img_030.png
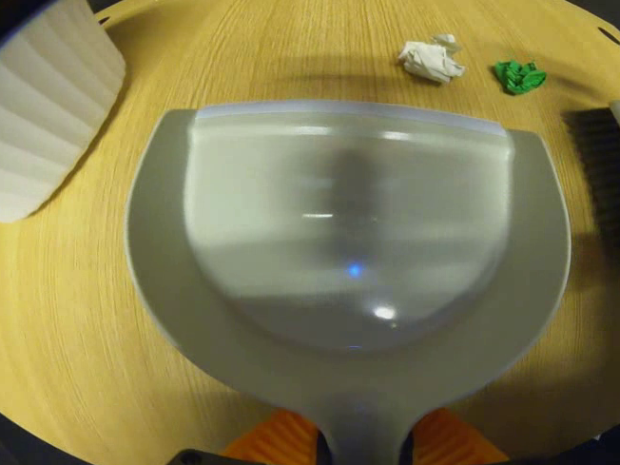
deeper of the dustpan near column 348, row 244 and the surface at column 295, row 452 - the dustpan near column 348, row 244
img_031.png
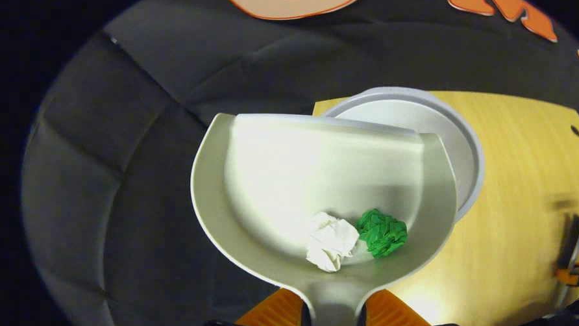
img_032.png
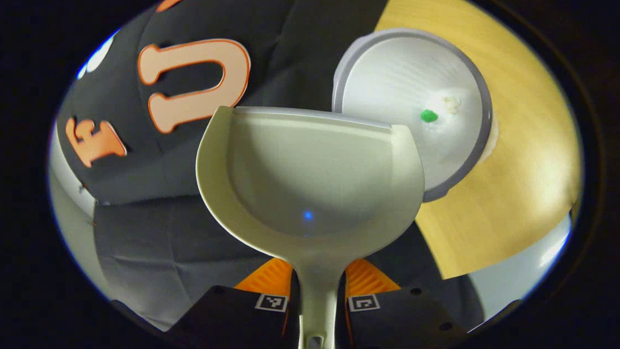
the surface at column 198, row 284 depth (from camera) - 60.4 cm
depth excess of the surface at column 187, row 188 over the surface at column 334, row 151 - 43.8 cm
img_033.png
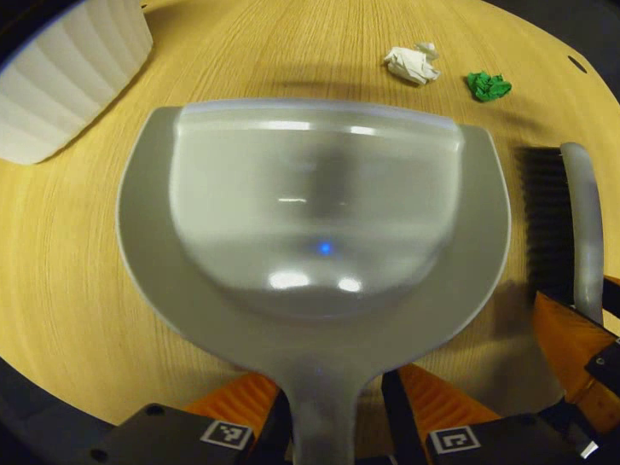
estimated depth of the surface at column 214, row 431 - 6.2 cm
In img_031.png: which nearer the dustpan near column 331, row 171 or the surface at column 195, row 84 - the dustpan near column 331, row 171
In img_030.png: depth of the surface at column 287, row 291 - 14.6 cm
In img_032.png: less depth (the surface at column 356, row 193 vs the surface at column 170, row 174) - the surface at column 356, row 193
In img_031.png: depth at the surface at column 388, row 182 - 15.6 cm
